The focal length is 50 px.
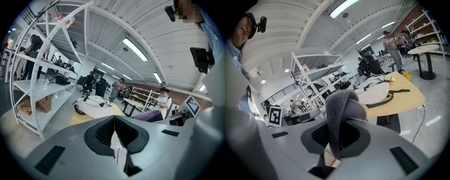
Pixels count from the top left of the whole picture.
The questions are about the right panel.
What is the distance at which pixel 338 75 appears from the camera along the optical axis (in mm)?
1719

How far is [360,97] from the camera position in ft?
1.460

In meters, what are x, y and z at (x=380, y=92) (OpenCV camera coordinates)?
(0.324, 0.008, 0.332)

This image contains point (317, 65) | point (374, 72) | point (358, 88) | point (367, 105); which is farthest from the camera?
point (317, 65)

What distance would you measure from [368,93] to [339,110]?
38.6 centimetres

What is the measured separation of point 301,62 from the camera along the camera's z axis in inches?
39.81

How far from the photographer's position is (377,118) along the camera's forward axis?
826 millimetres

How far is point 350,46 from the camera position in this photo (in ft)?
12.098

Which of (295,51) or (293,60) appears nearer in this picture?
(293,60)

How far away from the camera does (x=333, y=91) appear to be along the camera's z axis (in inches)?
197.71

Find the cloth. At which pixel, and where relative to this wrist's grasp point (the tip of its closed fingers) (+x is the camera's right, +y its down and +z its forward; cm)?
(340, 109), offset (1.2, -2.6, -2.9)

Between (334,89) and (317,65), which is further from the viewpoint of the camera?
(334,89)

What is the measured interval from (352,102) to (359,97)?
1.306 ft

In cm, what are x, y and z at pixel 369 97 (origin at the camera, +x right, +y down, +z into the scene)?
(25.5, 5.0, 37.3)

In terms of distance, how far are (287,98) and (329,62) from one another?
568.8cm

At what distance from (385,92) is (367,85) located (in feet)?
0.527

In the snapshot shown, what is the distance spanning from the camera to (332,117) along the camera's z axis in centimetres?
7.5

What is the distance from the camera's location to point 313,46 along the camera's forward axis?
5.873 ft

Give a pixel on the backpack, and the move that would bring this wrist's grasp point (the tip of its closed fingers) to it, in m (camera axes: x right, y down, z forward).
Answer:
[378,91], offset (0.313, -0.052, 0.230)
